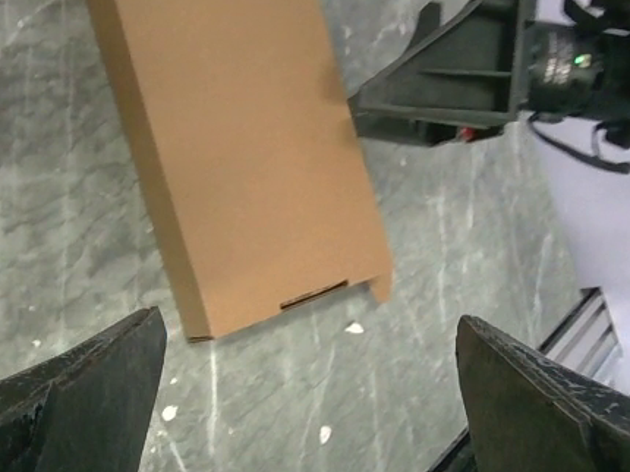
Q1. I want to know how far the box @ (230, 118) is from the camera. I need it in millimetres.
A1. roughly 297 millimetres

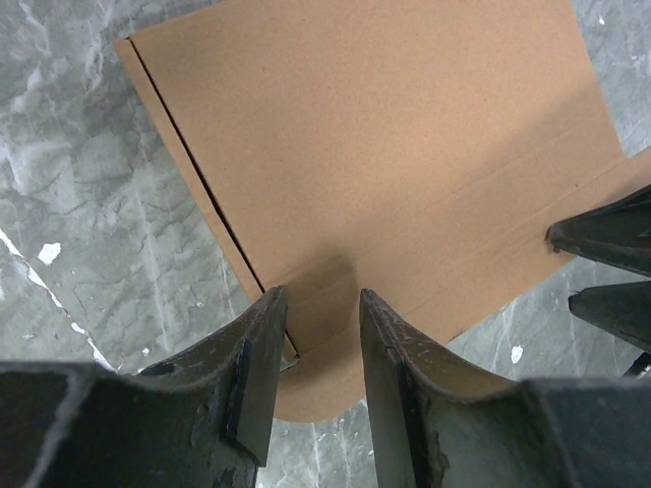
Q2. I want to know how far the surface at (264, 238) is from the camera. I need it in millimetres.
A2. roughly 152 millimetres

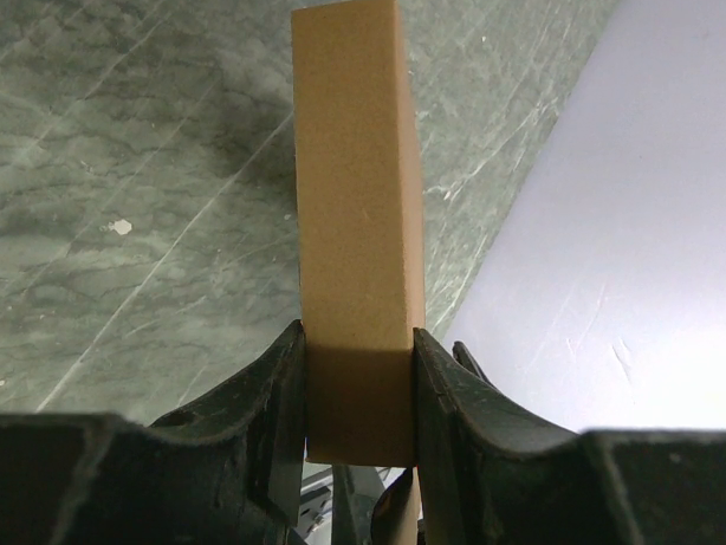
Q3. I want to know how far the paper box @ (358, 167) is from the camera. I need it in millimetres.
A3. roughly 126 millimetres

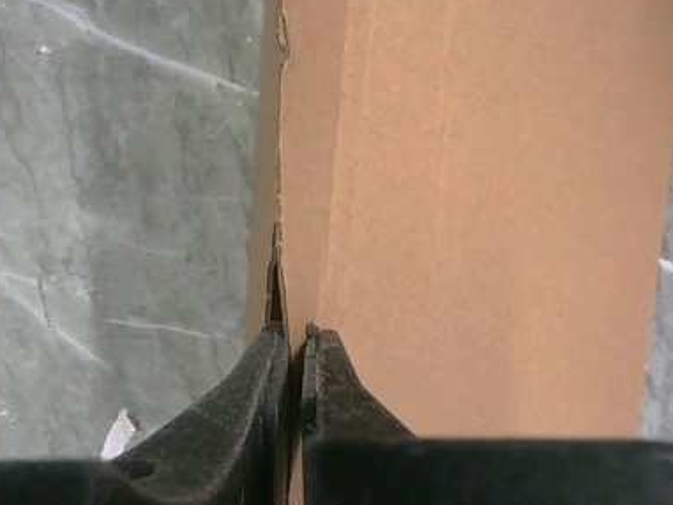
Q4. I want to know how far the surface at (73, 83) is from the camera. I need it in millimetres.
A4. roughly 193 millimetres

